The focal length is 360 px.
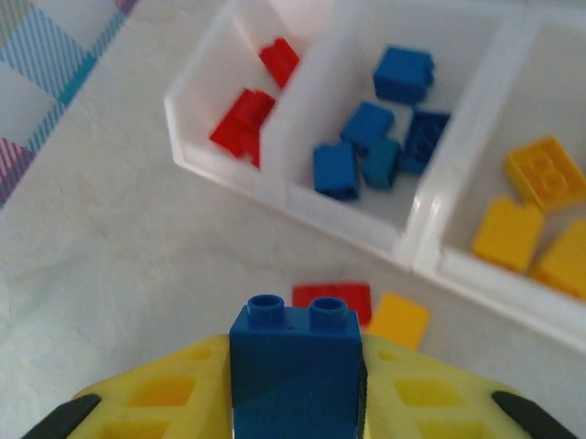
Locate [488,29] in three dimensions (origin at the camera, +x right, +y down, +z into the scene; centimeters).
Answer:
(13.6, -13.1, 24.3)

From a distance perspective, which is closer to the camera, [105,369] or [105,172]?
[105,369]

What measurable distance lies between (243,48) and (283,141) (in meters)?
0.155

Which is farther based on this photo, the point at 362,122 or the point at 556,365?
the point at 362,122

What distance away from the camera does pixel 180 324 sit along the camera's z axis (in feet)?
1.074

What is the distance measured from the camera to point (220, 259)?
1.100ft

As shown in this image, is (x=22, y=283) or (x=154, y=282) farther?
(x=22, y=283)

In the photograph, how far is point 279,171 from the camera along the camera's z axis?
0.274 metres

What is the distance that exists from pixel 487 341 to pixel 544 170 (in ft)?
0.402

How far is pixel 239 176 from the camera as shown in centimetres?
30.9

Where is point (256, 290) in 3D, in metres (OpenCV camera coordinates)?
(-0.028, 0.060, 0.313)

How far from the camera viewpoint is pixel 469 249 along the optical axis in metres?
0.262

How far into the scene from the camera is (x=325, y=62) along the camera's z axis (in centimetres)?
26.8

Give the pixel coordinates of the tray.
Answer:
(352, 229)

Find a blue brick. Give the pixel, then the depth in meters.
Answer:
[293, 352], 0.082 meters

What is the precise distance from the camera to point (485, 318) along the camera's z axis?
247 mm

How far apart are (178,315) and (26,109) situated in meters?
0.412

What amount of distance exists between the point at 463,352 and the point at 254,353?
21.6 cm

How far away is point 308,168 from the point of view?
30.2cm
